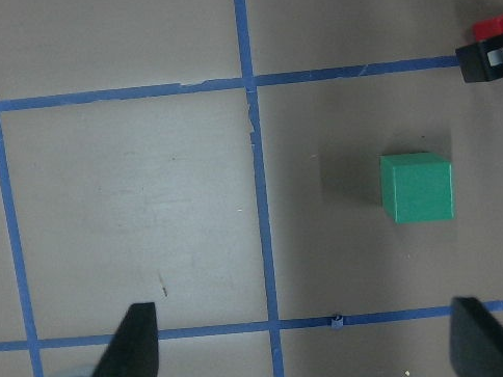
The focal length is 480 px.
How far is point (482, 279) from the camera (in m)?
0.46
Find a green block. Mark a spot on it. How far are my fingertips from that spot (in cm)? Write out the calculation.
Where the fingertips would meet: at (300, 310), depth ≈ 16.0 cm
Green block: at (418, 185), depth ≈ 39.8 cm
Forward = object depth - fingertip depth = 39.8 - 16.0 = 23.8 cm
Right of the fingertips ≈ 11.6 cm
Down from the fingertips ≈ -1.8 cm
Total distance = sqrt(forward^2 + right^2 + down^2) = sqrt(23.8^2 + 11.6^2 + (-1.8)^2) = 26.5 cm
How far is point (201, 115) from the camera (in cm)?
44.2
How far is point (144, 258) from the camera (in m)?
0.46
